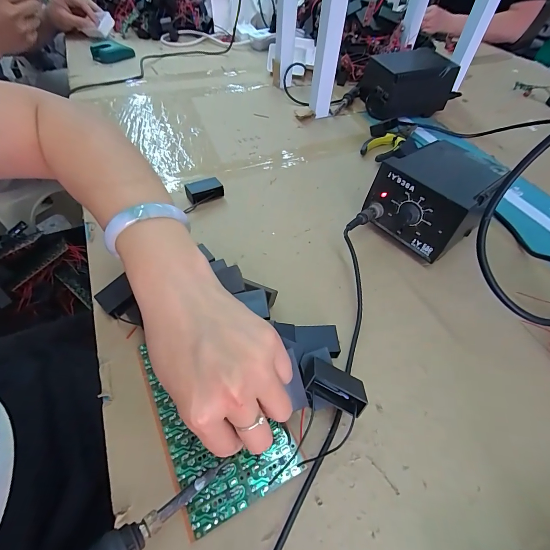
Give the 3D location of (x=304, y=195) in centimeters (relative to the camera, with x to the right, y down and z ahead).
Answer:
(4.4, -11.9, 45.0)

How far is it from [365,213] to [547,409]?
264 mm

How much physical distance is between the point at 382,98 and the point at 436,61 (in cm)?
11.7

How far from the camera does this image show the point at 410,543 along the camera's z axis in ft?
0.711

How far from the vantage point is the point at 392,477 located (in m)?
0.242

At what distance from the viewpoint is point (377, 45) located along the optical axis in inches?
27.40

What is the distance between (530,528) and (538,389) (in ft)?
0.392

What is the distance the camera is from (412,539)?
218 millimetres

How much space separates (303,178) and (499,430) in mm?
389

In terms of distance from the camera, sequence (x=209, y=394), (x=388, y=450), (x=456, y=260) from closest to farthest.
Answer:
(x=209, y=394)
(x=388, y=450)
(x=456, y=260)

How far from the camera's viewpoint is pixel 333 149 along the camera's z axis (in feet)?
1.772

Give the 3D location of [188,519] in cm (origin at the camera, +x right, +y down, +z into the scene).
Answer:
(-6.1, 17.2, 21.2)

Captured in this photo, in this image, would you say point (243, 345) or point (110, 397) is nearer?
point (243, 345)

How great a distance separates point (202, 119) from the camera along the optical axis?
58.1 cm

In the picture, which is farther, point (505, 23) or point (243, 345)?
point (505, 23)

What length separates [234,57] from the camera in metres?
0.787

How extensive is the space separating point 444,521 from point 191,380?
0.727 ft

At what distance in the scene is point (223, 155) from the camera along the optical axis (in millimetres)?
512

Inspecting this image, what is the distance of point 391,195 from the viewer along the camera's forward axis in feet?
1.218

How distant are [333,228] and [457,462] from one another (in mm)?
284

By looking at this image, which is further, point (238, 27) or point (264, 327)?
point (238, 27)

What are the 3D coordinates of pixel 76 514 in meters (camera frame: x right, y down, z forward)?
(-0.199, 0.240, 0.302)

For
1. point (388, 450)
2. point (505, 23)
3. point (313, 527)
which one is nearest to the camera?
point (313, 527)
